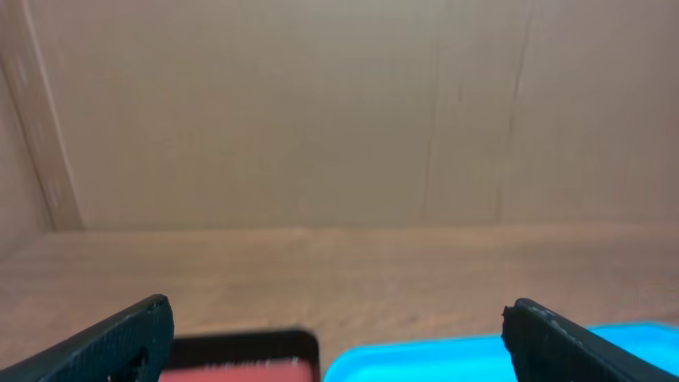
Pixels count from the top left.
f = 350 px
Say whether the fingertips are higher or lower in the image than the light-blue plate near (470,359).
higher

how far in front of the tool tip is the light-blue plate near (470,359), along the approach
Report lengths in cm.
18.1

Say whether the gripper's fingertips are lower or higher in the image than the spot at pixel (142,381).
higher

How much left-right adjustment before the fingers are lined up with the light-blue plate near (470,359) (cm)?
14.0 right

